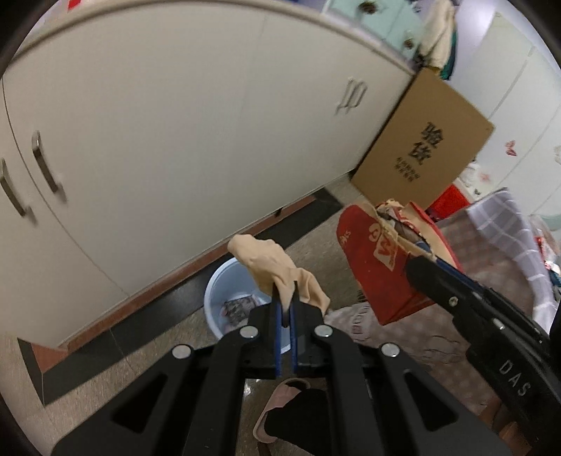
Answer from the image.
[request] For the log: distance between the spot at pixel 194,340 and the spot at pixel 320,194? Answer in centimetres. Tell me briefly.
[reply] Just about 89.0 cm.
[request] Give me the range from the camera to the spot at pixel 194,340. Answer in centimetres. Answer in a sentence.
[reply] I'd estimate 59.4 cm.
[request] Out of the spot at pixel 144,190 and the spot at pixel 143,256, which one is the farther away? Answer in a sentence.
[reply] That's the spot at pixel 143,256.
